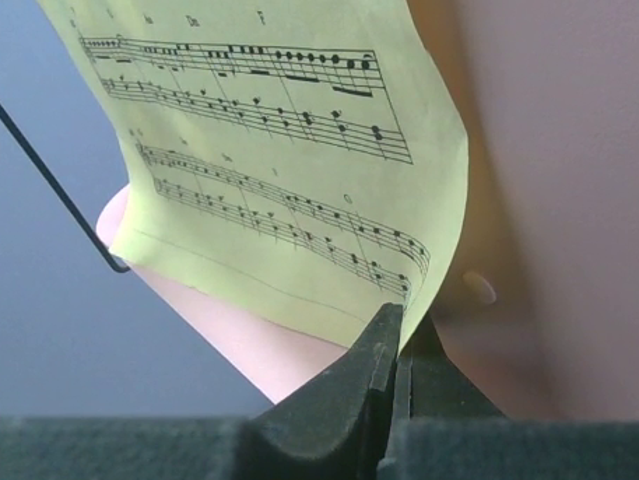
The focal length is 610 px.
### What depth does the camera see the surface at (495, 142) at (mm)?
90 mm

### The surface at (284, 274) — depth (mm)?
190 mm

### Find the distance between the surface at (264, 130) and the camera. Answer in mm.
145 mm

### Checking: how far is the surface at (182, 272) from my camera right now (mm)?
232 mm

### Need depth of the surface at (469, 301) from the camera. Answer in mm.
122 mm

### How much distance separates the camera from the surface at (439, 209) (mm)?
108 mm

